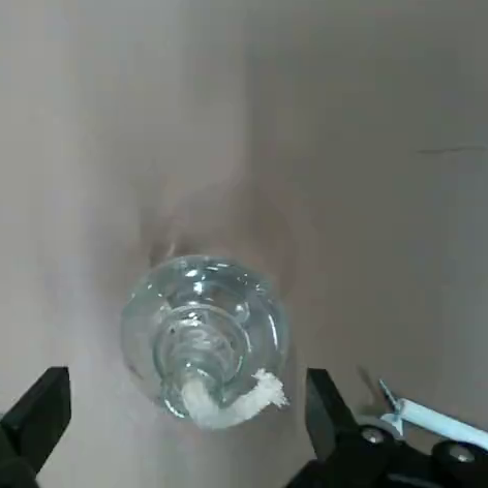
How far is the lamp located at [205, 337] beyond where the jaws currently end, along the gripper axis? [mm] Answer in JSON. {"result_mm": 30}
